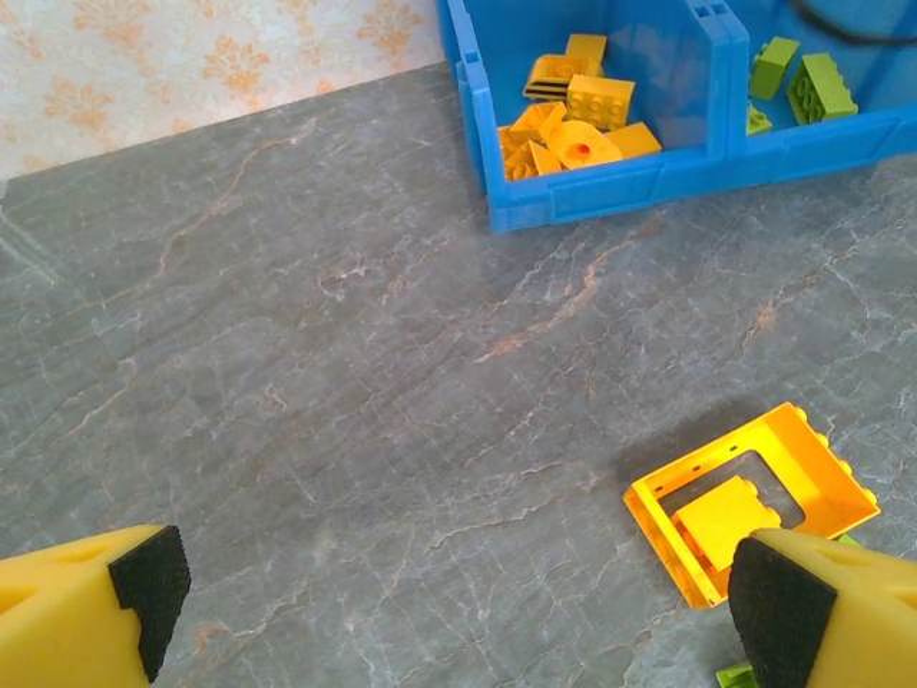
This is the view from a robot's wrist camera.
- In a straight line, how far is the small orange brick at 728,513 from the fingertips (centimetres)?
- 22.8 cm in a straight line.
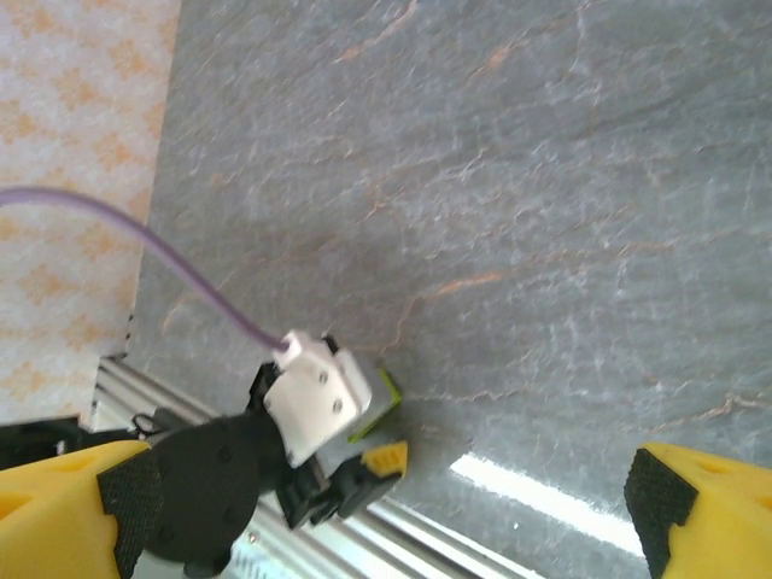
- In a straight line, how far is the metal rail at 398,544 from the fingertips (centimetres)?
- 33.0 cm in a straight line.
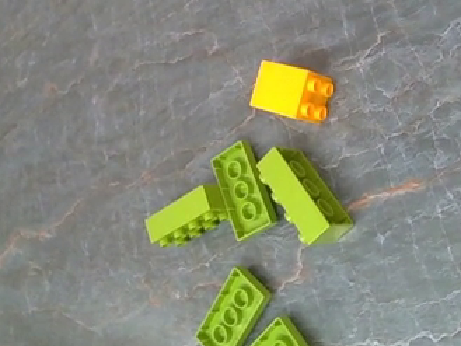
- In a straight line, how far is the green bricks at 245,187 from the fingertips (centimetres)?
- 29.1 cm in a straight line.
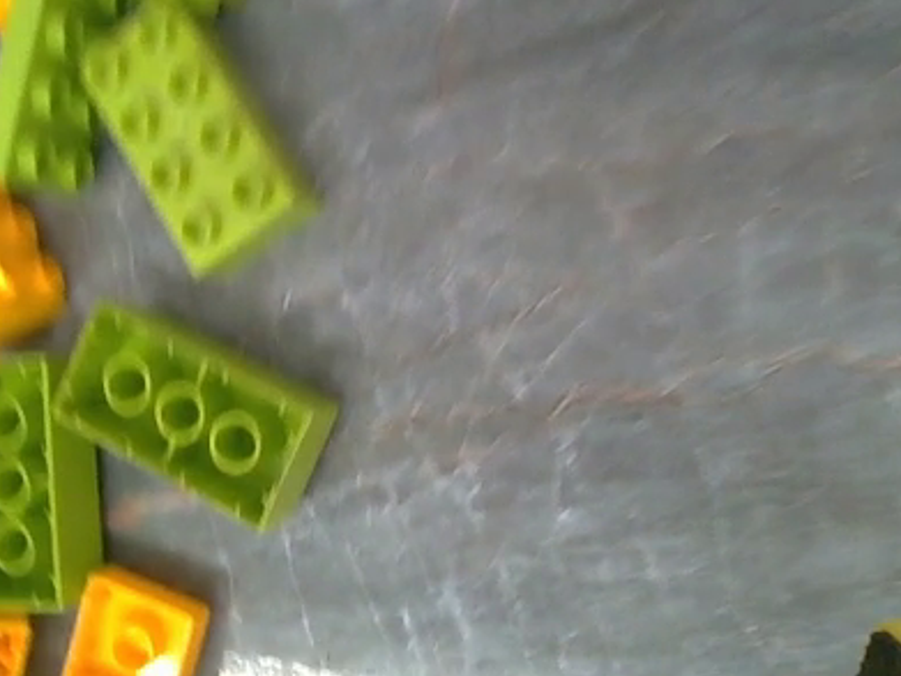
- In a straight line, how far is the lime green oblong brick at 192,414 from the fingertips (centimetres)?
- 14.5 cm in a straight line.
